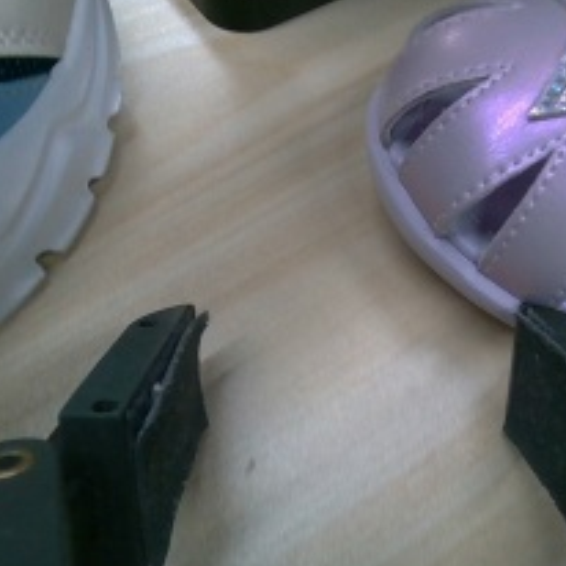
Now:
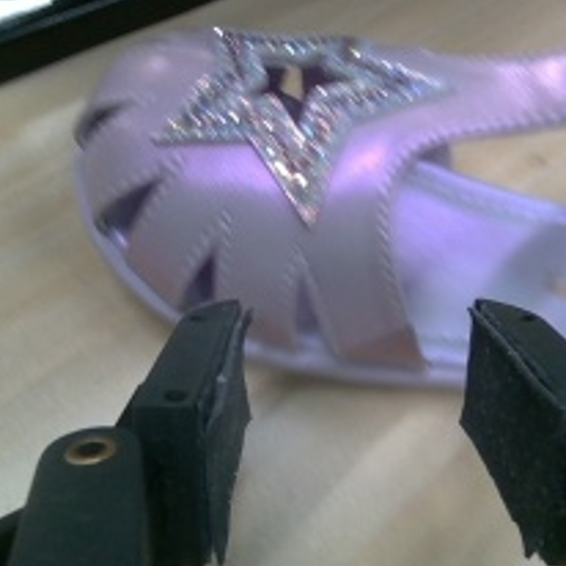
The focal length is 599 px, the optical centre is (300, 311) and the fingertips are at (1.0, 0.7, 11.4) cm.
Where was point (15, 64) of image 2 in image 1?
[293, 3]
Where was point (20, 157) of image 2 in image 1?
[302, 96]
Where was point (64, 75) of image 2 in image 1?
[339, 17]
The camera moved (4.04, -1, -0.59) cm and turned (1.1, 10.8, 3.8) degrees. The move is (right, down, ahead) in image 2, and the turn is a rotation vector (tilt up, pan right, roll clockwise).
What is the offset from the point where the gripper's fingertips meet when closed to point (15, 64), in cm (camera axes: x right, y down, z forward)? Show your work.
Same point in image 1: (293, 3)
Lens distortion: small
With the camera's turn undone = (293, 3) rotated by (-1.1, -10.8, -3.8) degrees = (159, 15)
Disparity in x = 159 − 15 = 144 px
Pixels from centre = 159 − 300 = -141 px
Depth = (focal length × move right − pixels from centre × move ahead) / disparity = (599 × 4.04 − (-141) × (-0.59)) / 144 = (2419.96 − 83.19) / 144 = 2336.77 / 144 = 16.2 cm
Right of the camera = (x − centre x) × depth / focal length = (15 − 300) × 16.2 / 599 = -7.7 cm
Down from the camera = (y − centre y) × depth / focal length = (64 − 311) × 16.2 / 599 = -6.7 cm
From the fingertips = (right, down, depth) − fingertips = (-7.7, -6.7, 16.2) − (1.0, 0.7, 11.4) = (-8.7, -7.4, 4.8) cm
Between the fingers? no
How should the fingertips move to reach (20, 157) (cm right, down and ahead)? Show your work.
Same point in image 1: (302, 96)
Lens distortion: small
With the camera's turn undone = (302, 96) rotated by (-1.1, -10.8, -3.8) degrees = (174, 109)
Disparity in x = 174 − 20 = 154 px
Pixels from centre = 174 − 300 = -126 px
Depth = (focal length × move right − pixels from centre × move ahead) / disparity = (599 × 4.04 − (-126) × (-0.59)) / 154 = (2419.96 − 74.34) / 154 = 2345.62 / 154 = 15.2 cm
Right of the camera = (x − centre x) × depth / focal length = (20 − 300) × 15.2 / 599 = -7.1 cm
Down from the camera = (y − centre y) × depth / focal length = (157 − 311) × 15.2 / 599 = -3.9 cm
From the fingertips = (right, down, depth) − fingertips = (-7.1, -3.9, 15.2) − (1.0, 0.7, 11.4) = (-8.1, -4.6, 3.8) cm
Between the fingers? no
